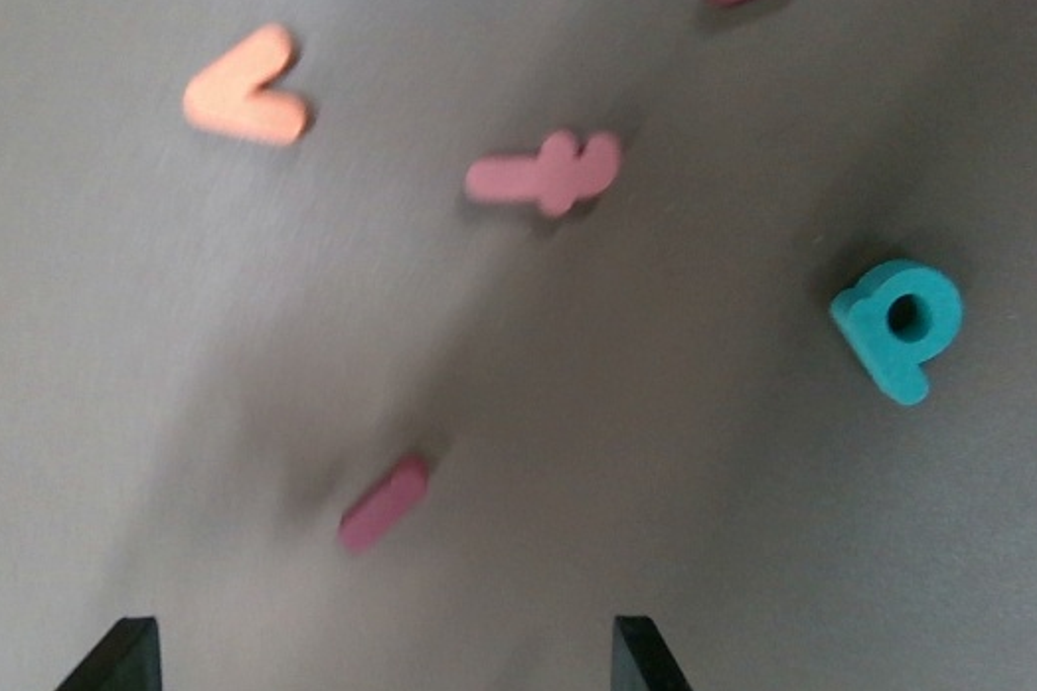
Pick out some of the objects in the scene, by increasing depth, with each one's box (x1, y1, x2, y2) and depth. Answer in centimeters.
pink letter piece: [182, 24, 310, 146]; 16.6 cm
pink letter piece: [464, 130, 622, 217]; 17.1 cm
teal letter p: [830, 261, 962, 405]; 18.5 cm
pink letter piece: [338, 454, 429, 555]; 19.2 cm

